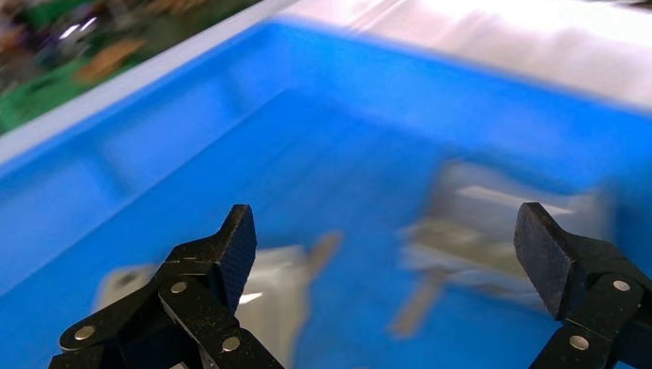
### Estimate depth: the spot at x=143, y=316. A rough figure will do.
11 centimeters

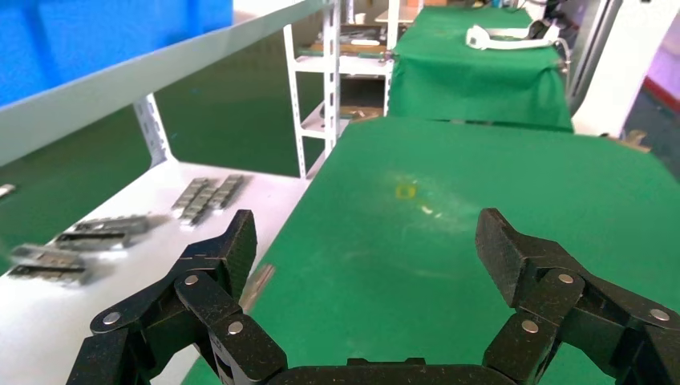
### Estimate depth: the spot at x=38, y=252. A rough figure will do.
55 centimeters

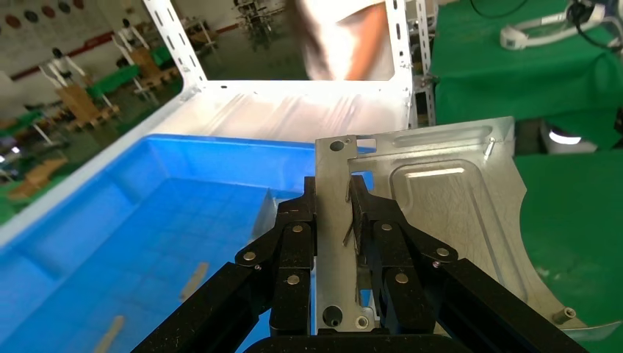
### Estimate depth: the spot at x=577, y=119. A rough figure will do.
112 centimeters

